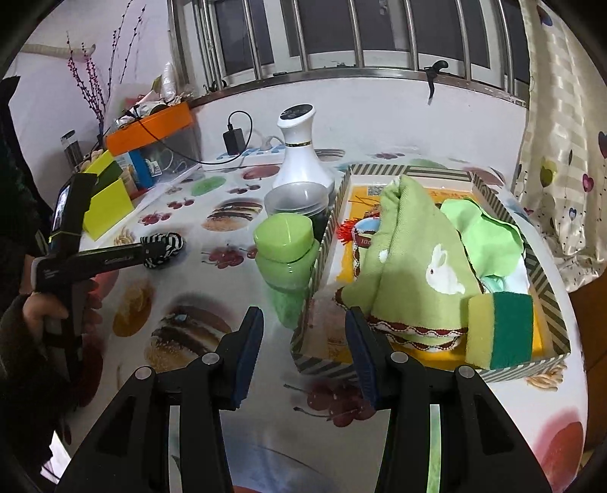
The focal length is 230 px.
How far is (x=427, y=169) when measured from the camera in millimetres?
325

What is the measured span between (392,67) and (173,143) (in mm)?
662

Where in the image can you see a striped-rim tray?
(543, 281)

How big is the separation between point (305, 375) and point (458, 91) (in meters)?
0.645

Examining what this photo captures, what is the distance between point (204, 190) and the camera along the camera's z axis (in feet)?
1.482

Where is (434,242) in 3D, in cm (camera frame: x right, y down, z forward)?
(9.7, -0.9, 15.0)

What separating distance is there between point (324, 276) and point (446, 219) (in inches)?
4.80

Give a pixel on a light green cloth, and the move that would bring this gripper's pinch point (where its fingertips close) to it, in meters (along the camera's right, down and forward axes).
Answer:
[489, 235], offset (0.195, -0.056, 0.056)

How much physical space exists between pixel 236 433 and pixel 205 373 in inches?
4.04

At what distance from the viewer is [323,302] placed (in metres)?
0.152

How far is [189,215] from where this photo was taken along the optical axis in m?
0.377

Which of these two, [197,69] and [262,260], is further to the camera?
[197,69]

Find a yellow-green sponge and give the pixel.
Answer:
(501,330)

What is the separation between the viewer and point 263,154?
1.689 feet

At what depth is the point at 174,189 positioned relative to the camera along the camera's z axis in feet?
1.640

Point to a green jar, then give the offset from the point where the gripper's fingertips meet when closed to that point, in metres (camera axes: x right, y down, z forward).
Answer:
(286,250), offset (-0.013, -0.039, 0.054)

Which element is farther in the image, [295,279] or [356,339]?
[295,279]

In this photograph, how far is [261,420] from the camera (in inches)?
5.14

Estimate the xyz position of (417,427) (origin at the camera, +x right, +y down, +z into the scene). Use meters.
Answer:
(0.030, 0.046, 0.043)

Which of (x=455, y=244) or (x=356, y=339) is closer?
(x=356, y=339)

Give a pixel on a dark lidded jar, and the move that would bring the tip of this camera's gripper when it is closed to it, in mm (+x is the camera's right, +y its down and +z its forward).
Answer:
[300,205], offset (-3, -85, 100)

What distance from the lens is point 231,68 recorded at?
60.4cm

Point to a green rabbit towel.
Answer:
(421, 266)
